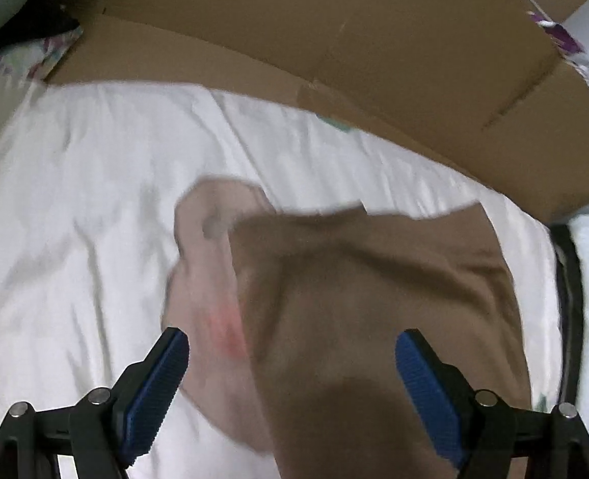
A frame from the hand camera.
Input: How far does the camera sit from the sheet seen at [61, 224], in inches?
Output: 6.7
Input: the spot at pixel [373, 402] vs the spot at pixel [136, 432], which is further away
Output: spot at pixel [373, 402]
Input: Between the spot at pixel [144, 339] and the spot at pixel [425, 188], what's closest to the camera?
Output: spot at pixel [144, 339]
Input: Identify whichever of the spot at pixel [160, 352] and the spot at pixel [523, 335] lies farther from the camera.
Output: spot at pixel [523, 335]
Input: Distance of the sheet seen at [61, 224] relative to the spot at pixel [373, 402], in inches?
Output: 9.8
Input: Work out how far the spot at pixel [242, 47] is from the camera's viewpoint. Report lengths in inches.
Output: 11.7
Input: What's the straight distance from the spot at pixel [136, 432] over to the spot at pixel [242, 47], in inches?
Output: 13.9
